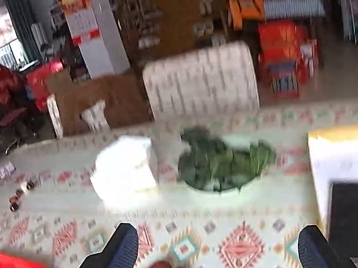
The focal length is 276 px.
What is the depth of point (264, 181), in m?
0.515
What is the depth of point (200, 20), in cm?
335.2
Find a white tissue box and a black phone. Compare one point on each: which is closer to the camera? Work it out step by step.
White tissue box: pixel (127, 173), depth ≈ 55.1 cm
Black phone: pixel (353, 220), depth ≈ 37.4 cm
Compare the depths: 37.4 < 55.1
Closer: black phone
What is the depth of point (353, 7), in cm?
308.6
